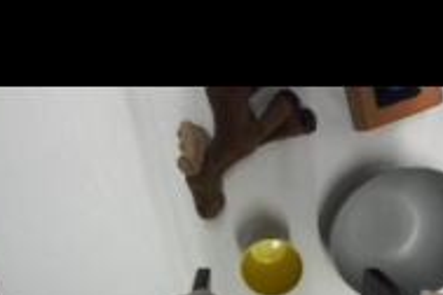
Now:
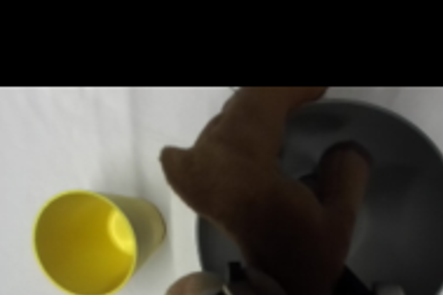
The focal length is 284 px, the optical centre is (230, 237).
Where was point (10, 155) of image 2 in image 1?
[175, 214]
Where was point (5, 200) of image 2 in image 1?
[173, 243]
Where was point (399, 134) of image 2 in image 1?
[438, 177]
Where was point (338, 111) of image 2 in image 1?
[403, 170]
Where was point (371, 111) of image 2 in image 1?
[423, 169]
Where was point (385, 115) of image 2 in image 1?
[431, 170]
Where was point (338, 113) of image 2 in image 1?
[403, 171]
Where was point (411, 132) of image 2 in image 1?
out of view
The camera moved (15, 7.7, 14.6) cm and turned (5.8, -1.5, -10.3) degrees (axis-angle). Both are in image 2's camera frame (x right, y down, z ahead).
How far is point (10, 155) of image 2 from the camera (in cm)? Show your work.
Same point in image 1: (175, 214)
Lens distortion: small
Corrected for the turn = (175, 214) rotated by (-5.8, 1.5, 10.3) degrees = (185, 234)
Shift in x = 185 - 10 = 175 px
Pixels from centre = 185 - 230 = -45 px
Depth = (focal length · move right - pixels from centre · move ahead) / shift = (284 · 15 - (-45) · 14.6) / 175 = (4260 - (-657)) / 175 = 4917 / 175 = 28.1 cm
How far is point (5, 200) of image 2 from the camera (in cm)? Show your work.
Same point in image 1: (173, 243)
Lens distortion: small
Corrected for the turn = (173, 243) rotated by (-5.8, 1.5, 10.3) degrees = (178, 262)
Shift in x = 178 - 5 = 173 px
Pixels from centre = 178 - 230 = -52 px
Depth = (focal length · move right - pixels from centre · move ahead) / shift = (284 · 15 - (-52) · 14.6) / 173 = (4260 - (-759.2)) / 173 = 5019.2 / 173 = 29.0 cm
